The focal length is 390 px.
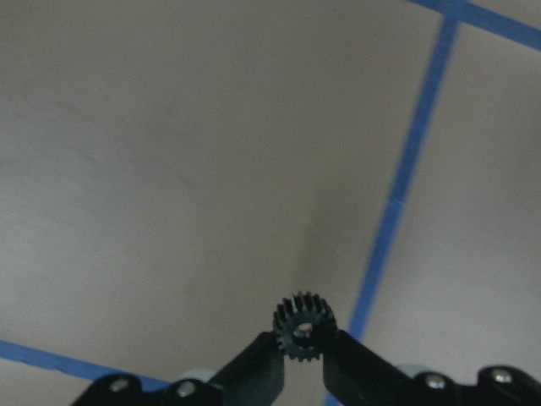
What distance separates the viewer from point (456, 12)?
198mm

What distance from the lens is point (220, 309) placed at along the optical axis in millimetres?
215

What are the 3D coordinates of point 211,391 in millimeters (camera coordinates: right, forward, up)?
(-16, 103, -49)

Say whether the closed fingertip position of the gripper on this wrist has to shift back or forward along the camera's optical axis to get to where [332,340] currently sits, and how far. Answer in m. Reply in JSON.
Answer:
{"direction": "back", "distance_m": 0.024}

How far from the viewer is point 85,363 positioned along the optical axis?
0.215 metres

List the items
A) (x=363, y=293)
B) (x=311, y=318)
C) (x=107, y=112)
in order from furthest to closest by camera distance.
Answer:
(x=363, y=293)
(x=107, y=112)
(x=311, y=318)

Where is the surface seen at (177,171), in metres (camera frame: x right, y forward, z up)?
(-0.049, 0.203, 0.016)

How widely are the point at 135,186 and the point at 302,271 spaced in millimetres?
99

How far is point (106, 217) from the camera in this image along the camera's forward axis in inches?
8.04

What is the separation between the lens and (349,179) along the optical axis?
208 millimetres

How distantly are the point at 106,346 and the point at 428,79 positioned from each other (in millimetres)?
223

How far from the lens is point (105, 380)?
94mm

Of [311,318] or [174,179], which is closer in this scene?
[311,318]

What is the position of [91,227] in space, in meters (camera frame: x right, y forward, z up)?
(-0.094, 0.205, -0.013)

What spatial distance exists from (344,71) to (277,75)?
0.034 m

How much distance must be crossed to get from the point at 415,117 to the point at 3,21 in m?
0.209

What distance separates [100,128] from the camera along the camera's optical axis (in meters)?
0.197

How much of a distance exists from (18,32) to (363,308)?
0.226 meters

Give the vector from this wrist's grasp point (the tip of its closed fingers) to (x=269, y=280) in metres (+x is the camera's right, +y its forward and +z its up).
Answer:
(-0.013, 0.054, 0.016)

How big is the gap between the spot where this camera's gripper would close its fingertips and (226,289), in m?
0.066

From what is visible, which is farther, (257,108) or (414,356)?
(414,356)

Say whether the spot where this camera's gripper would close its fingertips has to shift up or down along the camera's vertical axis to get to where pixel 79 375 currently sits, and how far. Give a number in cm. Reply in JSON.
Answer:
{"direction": "down", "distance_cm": 3.7}

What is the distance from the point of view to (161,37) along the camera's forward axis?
193 millimetres

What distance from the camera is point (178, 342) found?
8.52 inches

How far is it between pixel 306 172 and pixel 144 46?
101 mm

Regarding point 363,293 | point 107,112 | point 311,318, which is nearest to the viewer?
point 311,318

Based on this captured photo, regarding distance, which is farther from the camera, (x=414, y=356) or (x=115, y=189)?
(x=414, y=356)
